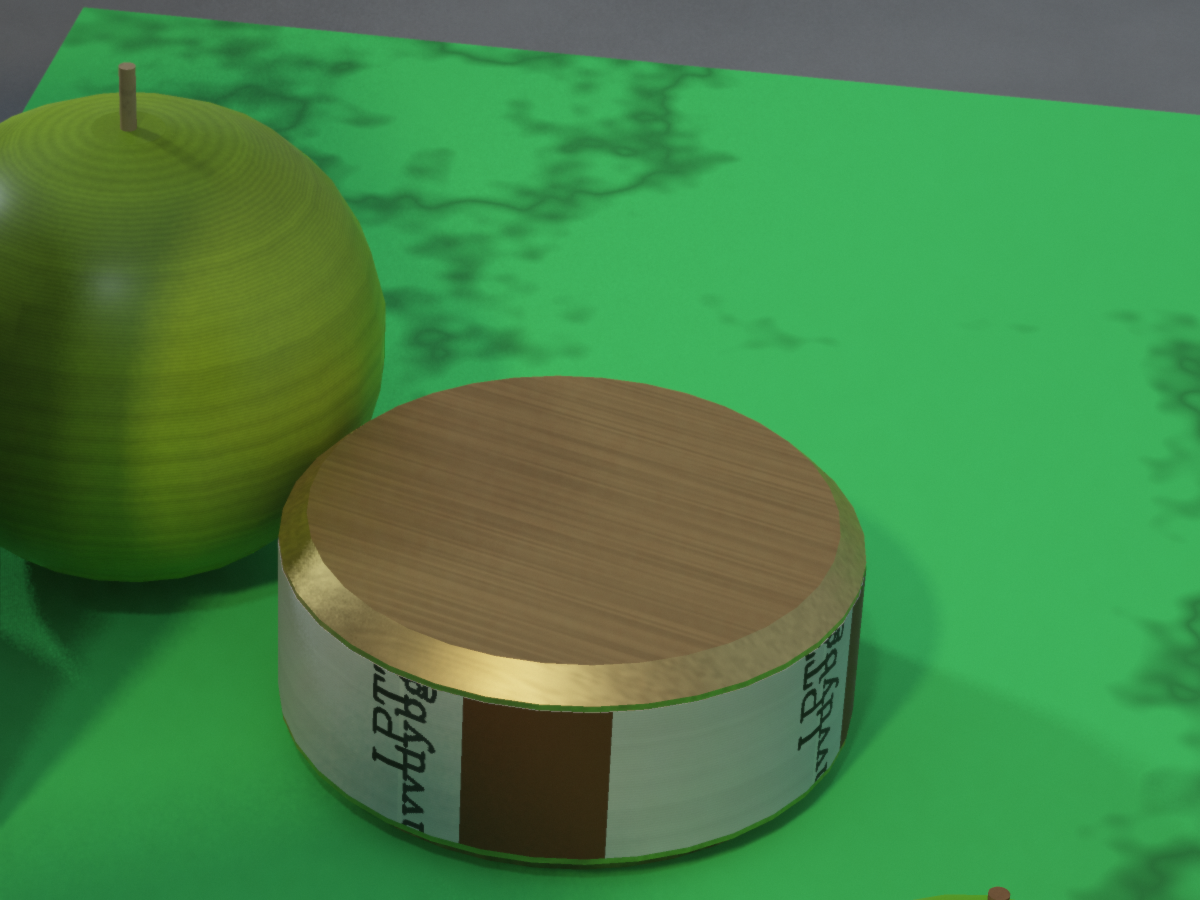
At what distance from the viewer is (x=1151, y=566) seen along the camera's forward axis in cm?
61.1

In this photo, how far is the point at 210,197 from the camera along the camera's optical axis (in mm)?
560

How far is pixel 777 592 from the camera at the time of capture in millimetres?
537

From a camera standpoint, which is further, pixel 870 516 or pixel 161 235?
pixel 870 516

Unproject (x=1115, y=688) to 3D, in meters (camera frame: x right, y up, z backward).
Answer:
(0.078, -0.036, -0.582)

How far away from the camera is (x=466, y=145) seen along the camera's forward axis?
2.378 feet

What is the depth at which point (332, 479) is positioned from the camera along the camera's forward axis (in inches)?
21.93

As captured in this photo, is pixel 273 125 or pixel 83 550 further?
pixel 273 125

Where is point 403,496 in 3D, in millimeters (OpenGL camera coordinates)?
(-28, -7, -554)

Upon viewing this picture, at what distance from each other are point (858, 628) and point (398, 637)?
0.231ft

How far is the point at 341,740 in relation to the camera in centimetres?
53.9

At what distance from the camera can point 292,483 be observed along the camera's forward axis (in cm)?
57.1

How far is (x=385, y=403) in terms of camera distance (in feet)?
2.111

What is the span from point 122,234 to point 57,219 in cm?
1.0

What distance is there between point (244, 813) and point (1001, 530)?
14.2 centimetres

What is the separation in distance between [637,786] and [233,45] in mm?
274
